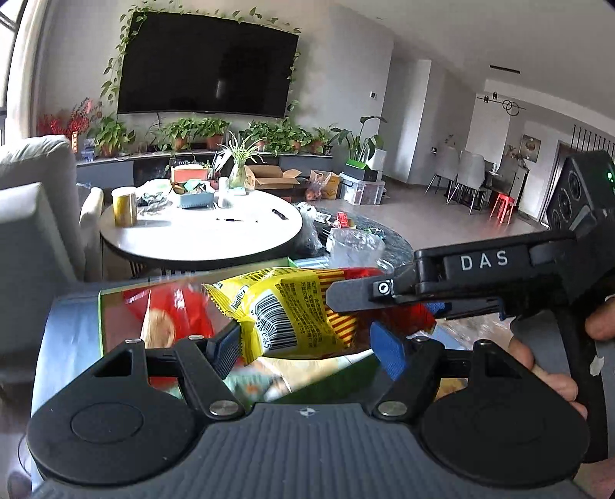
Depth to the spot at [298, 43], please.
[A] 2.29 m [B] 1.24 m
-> A
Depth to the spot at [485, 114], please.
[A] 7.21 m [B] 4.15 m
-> B
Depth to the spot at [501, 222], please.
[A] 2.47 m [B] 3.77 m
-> B
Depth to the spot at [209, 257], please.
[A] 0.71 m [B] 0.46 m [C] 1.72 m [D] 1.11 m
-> A
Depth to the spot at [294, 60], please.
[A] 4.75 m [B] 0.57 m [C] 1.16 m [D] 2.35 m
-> D
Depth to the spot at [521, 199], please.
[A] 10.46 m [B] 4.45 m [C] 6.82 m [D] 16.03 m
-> B
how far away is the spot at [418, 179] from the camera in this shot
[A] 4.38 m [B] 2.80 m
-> A
